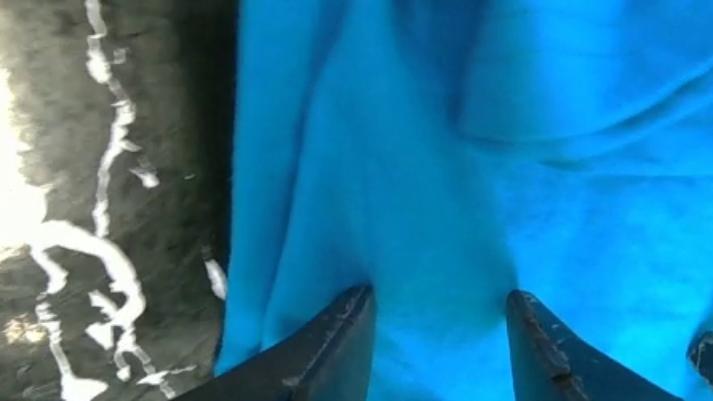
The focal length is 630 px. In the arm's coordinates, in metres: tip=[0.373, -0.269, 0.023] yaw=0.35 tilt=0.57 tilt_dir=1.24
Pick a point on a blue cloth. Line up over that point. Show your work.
Blue cloth: at (625, 79)
Where the gripper would land: (435, 302)
Gap right in the image ≈ 0.026 m
Gap up in the image ≈ 0.057 m
Image right, in the arm's axes = (cos(yaw), sin(yaw)) = (cos(0.35), sin(0.35)) = (0.939, 0.343)
Image up, in the arm's axes = (-sin(yaw), cos(yaw)) = (-0.343, 0.939)
Move = gap right · image right + gap up · image up = 0.026 · (0.939, 0.343) + 0.057 · (-0.343, 0.939) = (0.005, 0.062) m
Goal = tip + move = (0.373, -0.269) + (0.005, 0.062) = (0.378, -0.207) m
Distance to move = √(0.005² + 0.062²) = 0.062 m
Lined up already (within 0.02 m)? 0.062 ≥ 0.02, so no
